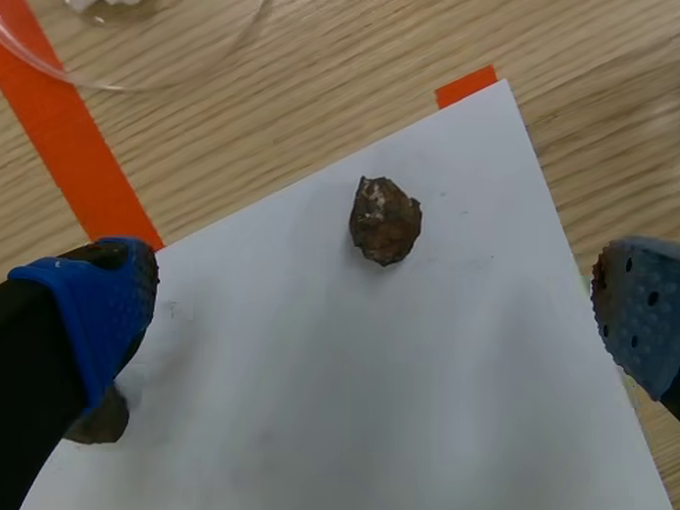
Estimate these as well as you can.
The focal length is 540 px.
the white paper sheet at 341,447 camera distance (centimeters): 18.9
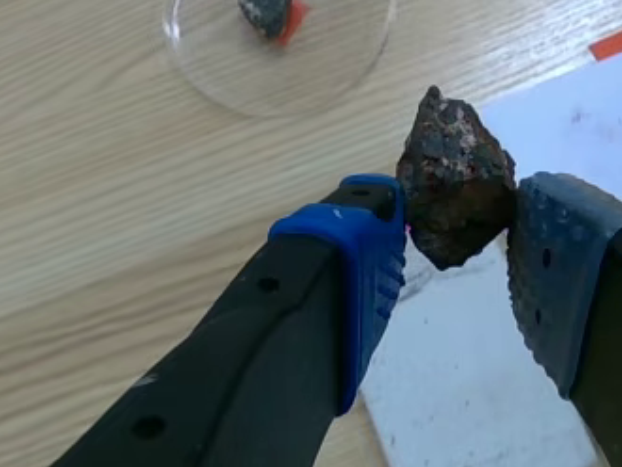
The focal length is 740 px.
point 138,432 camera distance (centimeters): 7.9
